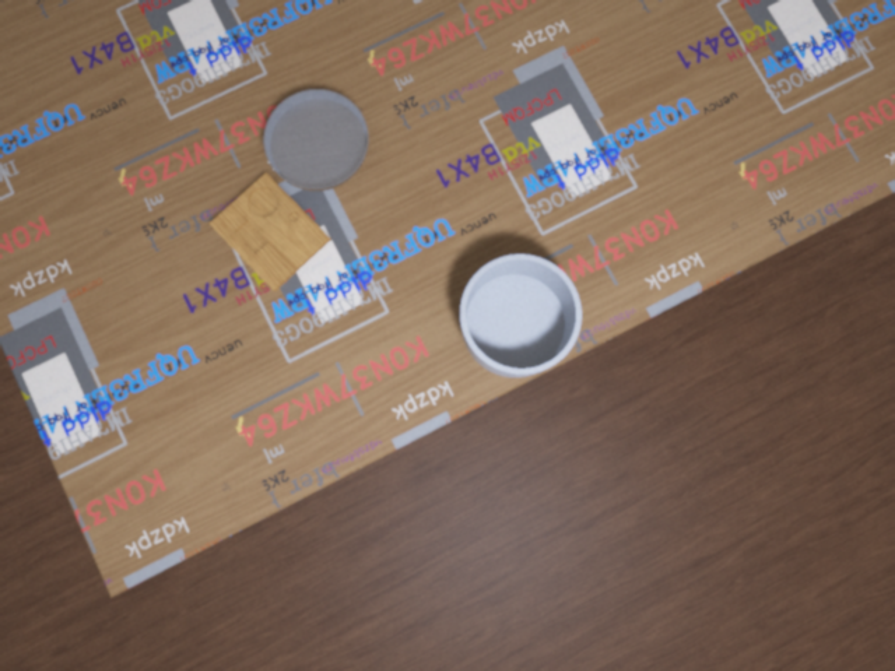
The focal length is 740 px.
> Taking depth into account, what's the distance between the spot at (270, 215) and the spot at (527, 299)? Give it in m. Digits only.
0.268
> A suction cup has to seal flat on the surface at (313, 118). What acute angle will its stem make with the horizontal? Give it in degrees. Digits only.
90
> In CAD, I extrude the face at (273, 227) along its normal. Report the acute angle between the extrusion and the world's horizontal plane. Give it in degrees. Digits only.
90
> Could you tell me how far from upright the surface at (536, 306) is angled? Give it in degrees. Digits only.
90
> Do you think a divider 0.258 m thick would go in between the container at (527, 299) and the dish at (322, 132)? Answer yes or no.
no
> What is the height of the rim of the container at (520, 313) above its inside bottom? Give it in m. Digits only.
0.055
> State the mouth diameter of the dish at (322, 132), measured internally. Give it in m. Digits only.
0.102
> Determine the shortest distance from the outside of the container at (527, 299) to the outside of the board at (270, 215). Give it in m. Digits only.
0.148
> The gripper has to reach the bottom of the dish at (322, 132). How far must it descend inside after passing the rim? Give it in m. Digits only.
0.013
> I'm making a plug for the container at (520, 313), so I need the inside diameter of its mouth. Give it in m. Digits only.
0.100
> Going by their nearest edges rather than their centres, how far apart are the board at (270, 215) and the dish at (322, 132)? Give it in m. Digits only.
0.007
